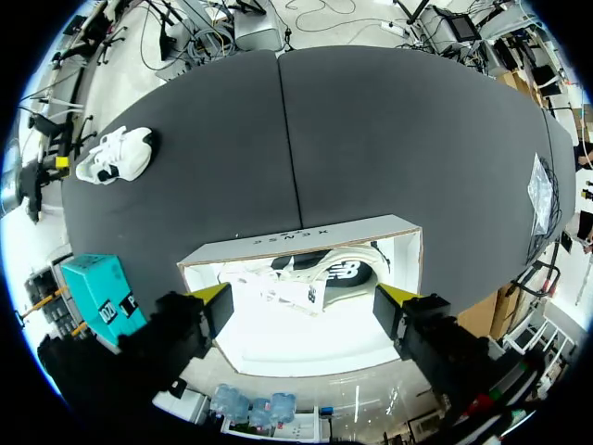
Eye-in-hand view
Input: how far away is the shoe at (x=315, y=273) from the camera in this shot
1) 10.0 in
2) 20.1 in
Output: 1
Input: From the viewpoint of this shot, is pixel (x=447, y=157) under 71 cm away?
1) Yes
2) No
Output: 1
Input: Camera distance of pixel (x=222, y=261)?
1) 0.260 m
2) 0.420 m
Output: 1
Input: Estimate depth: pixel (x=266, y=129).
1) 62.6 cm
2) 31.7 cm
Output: 2
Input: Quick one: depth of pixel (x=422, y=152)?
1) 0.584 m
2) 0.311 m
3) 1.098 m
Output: 2
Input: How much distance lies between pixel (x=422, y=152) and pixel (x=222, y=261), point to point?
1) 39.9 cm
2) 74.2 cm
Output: 1
